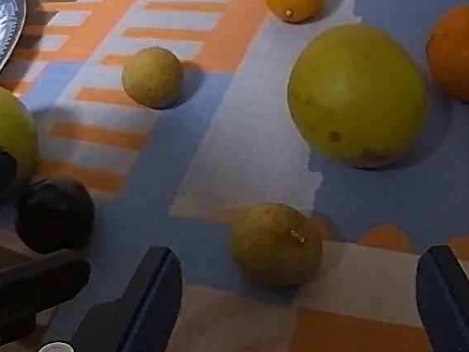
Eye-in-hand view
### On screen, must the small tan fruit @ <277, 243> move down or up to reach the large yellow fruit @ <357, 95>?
Up.

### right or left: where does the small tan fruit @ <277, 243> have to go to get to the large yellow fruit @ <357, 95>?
Right.

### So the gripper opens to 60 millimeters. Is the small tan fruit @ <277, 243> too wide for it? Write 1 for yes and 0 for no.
0

